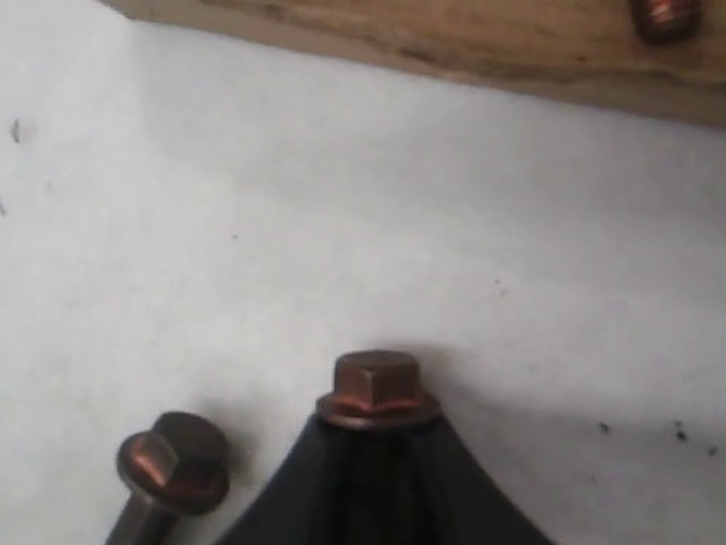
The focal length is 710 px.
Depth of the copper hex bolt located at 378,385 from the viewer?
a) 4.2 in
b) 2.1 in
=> a) 4.2 in
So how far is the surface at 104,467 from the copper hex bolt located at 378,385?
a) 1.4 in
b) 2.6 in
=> b) 2.6 in
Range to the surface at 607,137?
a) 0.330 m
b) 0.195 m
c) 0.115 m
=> c) 0.115 m
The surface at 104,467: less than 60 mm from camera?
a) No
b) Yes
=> a) No
